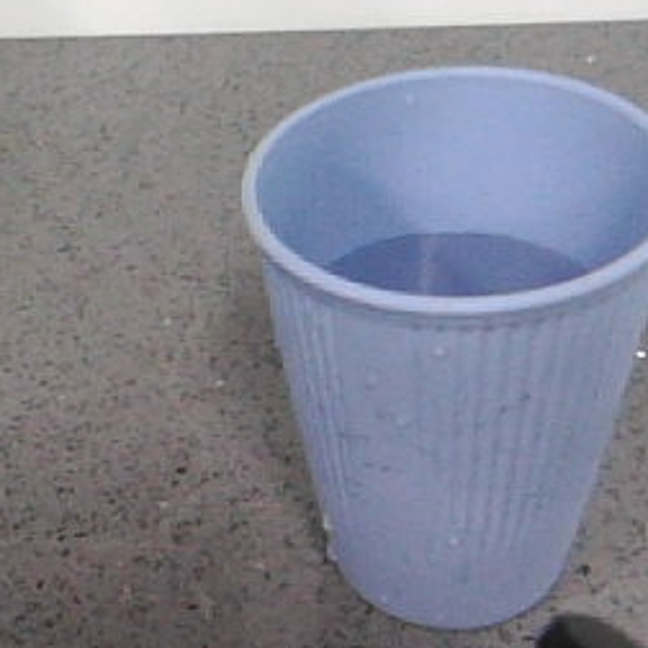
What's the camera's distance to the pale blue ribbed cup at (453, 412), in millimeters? 229
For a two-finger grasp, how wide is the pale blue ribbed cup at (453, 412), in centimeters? 7.1
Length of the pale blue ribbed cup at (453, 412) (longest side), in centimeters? 11.5
